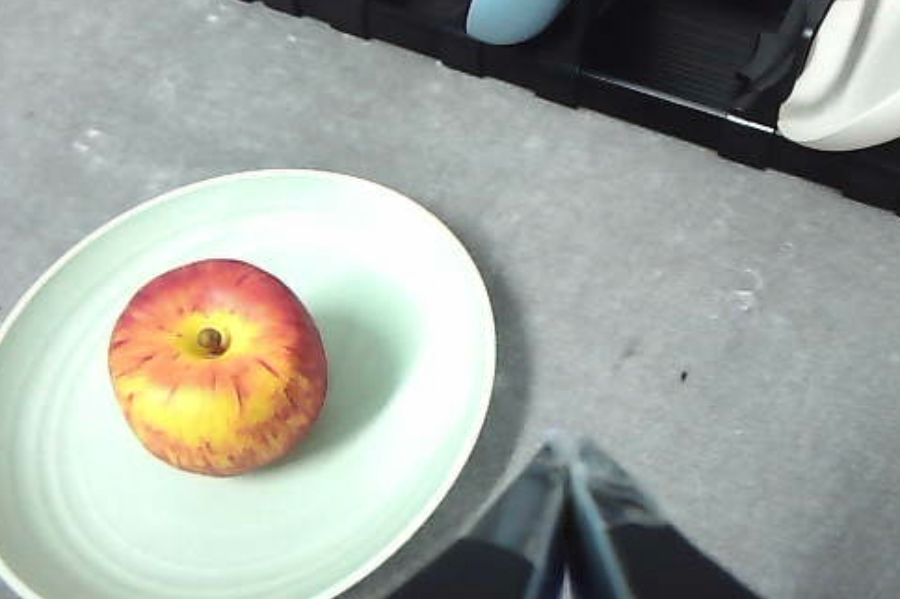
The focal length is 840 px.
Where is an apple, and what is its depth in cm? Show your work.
Location: (216, 363)
Edge pixels: (179, 269), (258, 467)
Size in the image = sqrt((258 - 179)**2 + (467 - 269)**2) = 213 px
Real size ~ 7.3 cm
Distance = focal length * real size / size in the image = 840 * 7.3 / 213 = 28.8 cm
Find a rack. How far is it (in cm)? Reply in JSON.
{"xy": [685, 51], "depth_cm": 43.8}
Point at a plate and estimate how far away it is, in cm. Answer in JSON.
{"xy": [397, 339], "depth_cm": 35.1}
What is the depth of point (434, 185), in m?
0.400
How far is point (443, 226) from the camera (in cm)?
35.3
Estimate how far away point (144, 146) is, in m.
0.418
